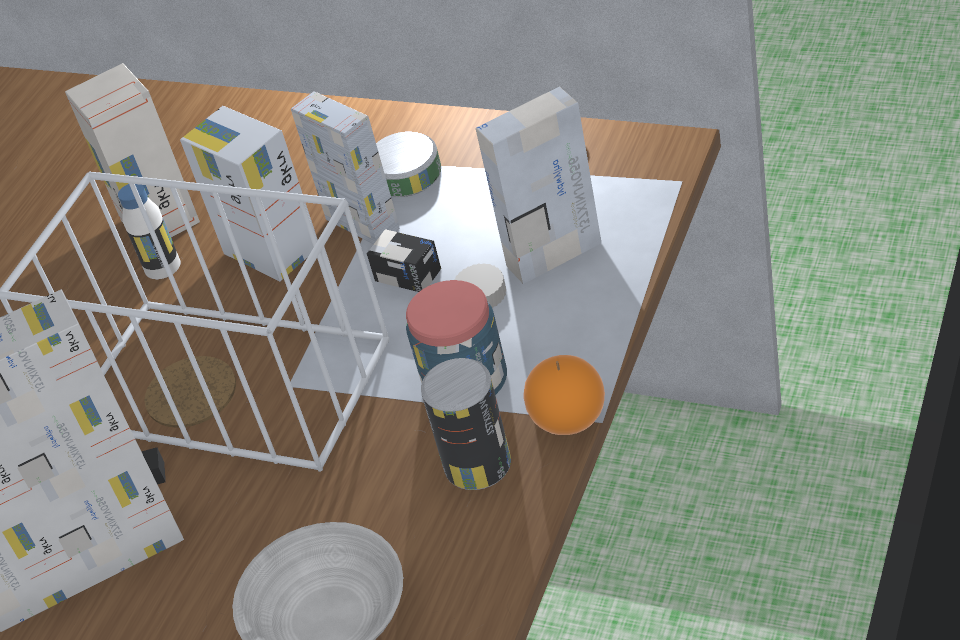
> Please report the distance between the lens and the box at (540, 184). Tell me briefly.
I'd estimate 5.6 feet.
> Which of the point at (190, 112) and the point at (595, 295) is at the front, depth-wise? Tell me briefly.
I'd say the point at (595, 295).
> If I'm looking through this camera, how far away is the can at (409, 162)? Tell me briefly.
Close to 6.3 feet.
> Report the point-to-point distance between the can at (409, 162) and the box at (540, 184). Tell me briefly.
Best guess: 0.8 feet.
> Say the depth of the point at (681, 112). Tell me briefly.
It's roughly 6.8 feet from the lens.
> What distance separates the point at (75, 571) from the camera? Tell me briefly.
5.1 feet, roughly.
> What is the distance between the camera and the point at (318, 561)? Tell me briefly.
Depth: 5.1 feet.
